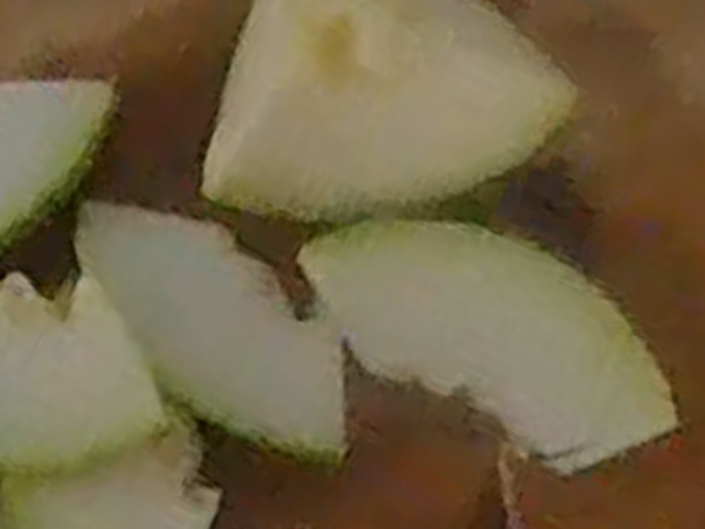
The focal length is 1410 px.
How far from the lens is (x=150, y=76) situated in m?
0.561

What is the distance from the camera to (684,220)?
0.541 meters

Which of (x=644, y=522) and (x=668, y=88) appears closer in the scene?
(x=644, y=522)

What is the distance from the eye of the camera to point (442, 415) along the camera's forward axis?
0.499 m

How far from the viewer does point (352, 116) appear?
49.2cm

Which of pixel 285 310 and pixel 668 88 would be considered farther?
pixel 668 88

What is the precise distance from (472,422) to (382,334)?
0.045 metres

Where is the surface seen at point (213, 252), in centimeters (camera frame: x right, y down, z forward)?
(-5.2, -0.5, 52.6)

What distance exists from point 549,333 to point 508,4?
151mm

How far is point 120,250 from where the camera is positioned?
513mm

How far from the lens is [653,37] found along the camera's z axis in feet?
1.892

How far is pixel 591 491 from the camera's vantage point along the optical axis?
0.490 metres

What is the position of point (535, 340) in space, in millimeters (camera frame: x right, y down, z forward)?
(65, 27, 505)

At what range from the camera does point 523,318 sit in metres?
0.508

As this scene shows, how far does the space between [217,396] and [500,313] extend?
4.18 inches

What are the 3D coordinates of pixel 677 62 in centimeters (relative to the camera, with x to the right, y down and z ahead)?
(13.3, -8.3, 57.3)

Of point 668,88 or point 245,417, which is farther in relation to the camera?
point 668,88

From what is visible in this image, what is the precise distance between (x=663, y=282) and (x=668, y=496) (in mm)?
84

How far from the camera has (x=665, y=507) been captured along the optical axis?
0.486 m

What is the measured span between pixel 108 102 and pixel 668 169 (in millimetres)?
221
